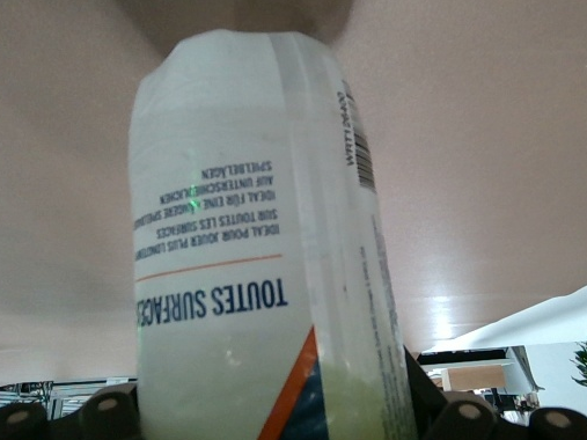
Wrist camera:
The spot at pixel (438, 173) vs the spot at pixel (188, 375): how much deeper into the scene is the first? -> Roughly 14.6 cm.
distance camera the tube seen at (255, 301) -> Roughly 10.2 cm.
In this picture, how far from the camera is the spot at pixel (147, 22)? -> Roughly 14.5 cm.
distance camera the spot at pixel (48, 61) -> Roughly 16.1 cm.
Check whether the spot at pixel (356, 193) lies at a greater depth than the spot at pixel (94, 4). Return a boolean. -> False
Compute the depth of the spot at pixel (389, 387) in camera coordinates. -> Roughly 10.9 cm.
